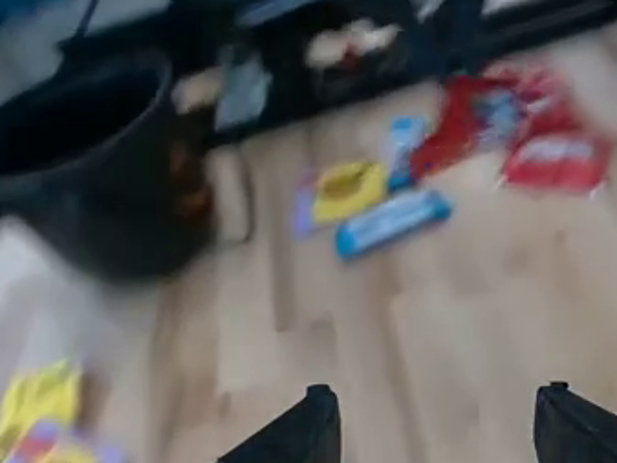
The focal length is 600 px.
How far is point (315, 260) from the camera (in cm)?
48.0
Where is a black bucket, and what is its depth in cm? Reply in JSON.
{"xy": [54, 143], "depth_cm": 52.3}
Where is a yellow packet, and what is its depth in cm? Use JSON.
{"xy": [44, 392], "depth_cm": 44.0}
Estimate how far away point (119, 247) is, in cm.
46.1
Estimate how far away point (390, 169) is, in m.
0.526
